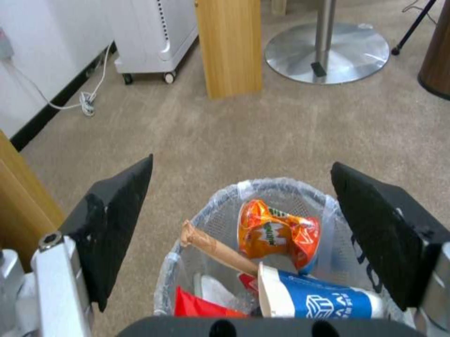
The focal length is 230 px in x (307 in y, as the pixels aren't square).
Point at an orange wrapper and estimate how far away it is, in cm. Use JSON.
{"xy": [269, 230], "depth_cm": 27.2}
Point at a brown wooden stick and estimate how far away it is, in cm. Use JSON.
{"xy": [194, 237], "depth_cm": 27.0}
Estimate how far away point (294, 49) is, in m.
1.114
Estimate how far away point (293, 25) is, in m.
1.344
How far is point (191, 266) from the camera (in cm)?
28.5
